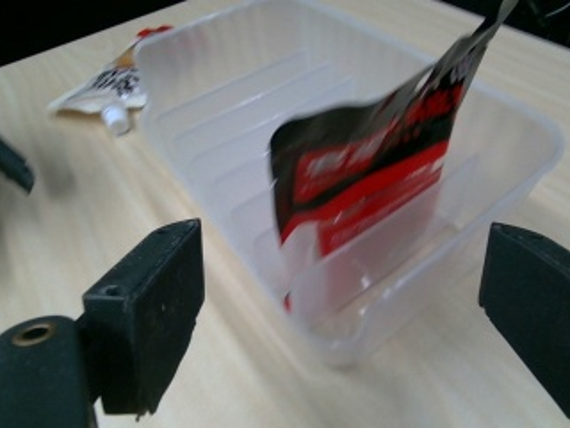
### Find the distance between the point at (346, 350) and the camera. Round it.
17 centimetres.

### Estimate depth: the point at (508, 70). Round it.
36 centimetres.

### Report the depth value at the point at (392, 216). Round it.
19 centimetres.

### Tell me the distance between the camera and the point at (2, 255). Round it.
28 centimetres.

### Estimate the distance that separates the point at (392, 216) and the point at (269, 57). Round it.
19 centimetres.

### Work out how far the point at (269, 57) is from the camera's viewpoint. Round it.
31 centimetres.

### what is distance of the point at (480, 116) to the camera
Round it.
20 centimetres.

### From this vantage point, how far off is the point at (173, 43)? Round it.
27 centimetres.

